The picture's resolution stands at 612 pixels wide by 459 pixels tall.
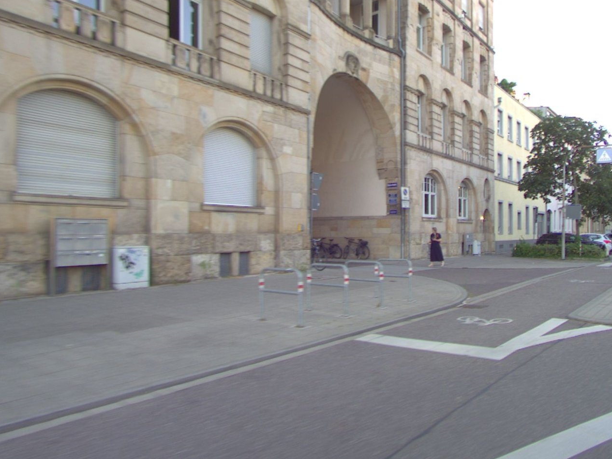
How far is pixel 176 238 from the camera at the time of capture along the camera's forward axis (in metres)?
12.7

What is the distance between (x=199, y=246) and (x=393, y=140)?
12438 mm

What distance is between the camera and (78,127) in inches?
447

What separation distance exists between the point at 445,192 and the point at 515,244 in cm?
1071

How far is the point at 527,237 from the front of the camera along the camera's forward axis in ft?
119

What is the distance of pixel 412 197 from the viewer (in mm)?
23113

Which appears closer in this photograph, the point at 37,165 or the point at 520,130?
the point at 37,165

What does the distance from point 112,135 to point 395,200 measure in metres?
14.3

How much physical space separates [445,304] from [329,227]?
1626cm

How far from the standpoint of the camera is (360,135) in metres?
24.0

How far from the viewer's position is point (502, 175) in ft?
112

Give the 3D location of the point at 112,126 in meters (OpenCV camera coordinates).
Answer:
(-4.71, -2.42, 11.97)

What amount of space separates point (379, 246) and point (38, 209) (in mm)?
16174

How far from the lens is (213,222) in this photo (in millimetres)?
13988

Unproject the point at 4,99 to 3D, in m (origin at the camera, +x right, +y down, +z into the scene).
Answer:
(-6.00, -2.50, 9.85)

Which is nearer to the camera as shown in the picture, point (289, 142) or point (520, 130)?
point (289, 142)

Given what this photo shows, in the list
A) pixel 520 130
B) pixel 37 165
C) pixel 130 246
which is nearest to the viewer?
pixel 37 165

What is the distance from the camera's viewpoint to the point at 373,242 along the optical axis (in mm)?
23800

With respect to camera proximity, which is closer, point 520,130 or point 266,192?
point 266,192

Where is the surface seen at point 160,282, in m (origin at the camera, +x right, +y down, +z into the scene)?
(-3.66, 1.29, 12.35)

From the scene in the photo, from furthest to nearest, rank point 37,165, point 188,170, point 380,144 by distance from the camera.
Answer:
point 380,144, point 188,170, point 37,165

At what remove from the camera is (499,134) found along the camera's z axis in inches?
1342

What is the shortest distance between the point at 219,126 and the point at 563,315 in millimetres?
10519
